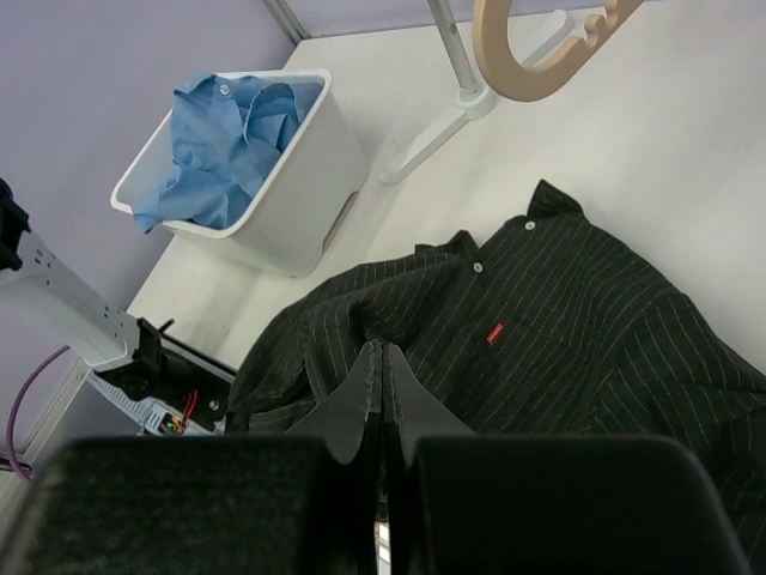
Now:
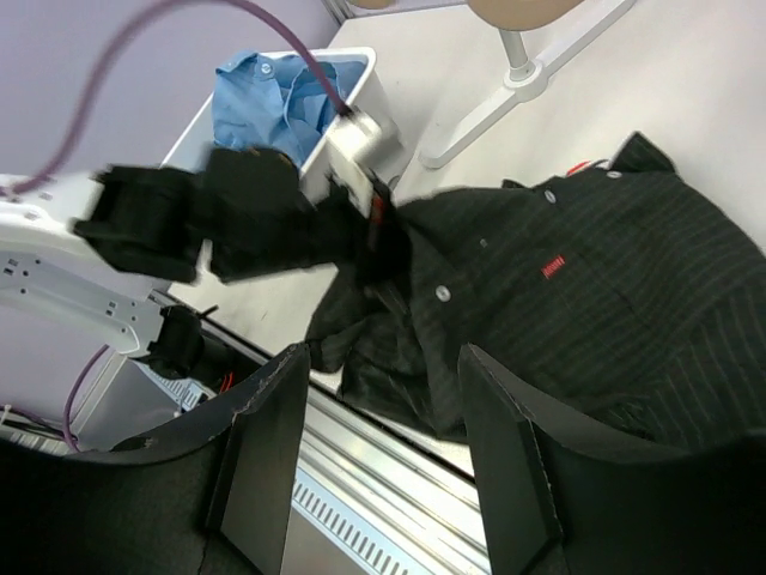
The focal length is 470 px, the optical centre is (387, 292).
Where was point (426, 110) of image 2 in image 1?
[382, 128]
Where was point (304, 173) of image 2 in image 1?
[265, 190]
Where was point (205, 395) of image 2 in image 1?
[169, 415]
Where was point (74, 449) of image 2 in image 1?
[27, 480]
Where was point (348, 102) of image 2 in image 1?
[306, 122]
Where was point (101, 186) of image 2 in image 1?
moved
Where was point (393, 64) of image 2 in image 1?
[348, 83]
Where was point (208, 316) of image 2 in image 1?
[166, 333]
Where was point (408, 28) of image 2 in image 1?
[362, 49]
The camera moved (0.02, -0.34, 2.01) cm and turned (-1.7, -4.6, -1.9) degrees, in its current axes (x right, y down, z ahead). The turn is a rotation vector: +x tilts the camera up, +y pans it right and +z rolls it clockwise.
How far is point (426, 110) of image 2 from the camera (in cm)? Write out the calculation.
Match in image 1: (382, 128)
Lens distortion: small
With the camera's turn undone = (382, 128) rotated by (1.7, 4.6, 1.9) degrees = (426, 112)
Disparity in y = 112 − 110 = 2 px, too small to triangulate
Depth ≈ 76.1 cm
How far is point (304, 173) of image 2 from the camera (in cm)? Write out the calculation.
Match in image 1: (265, 190)
Lens distortion: small
With the camera's turn undone = (265, 190) rotated by (1.7, 4.6, 1.9) degrees = (307, 174)
Disparity in x = 307 − 304 = 3 px, too small to triangulate
Depth ≈ 55.0 cm
